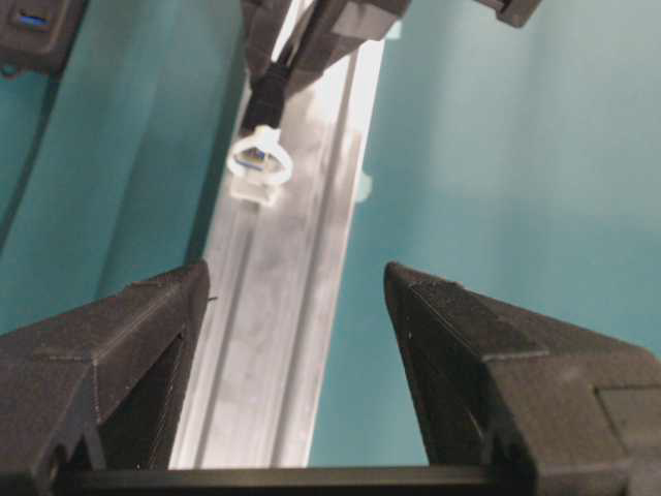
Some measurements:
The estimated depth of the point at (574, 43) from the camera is 36.8 cm.
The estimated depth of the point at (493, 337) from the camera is 9.3 cm.
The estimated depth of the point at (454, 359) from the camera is 9.7 cm.
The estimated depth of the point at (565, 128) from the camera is 35.2 cm.
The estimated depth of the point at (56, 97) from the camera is 31.8 cm.
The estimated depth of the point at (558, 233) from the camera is 33.5 cm.
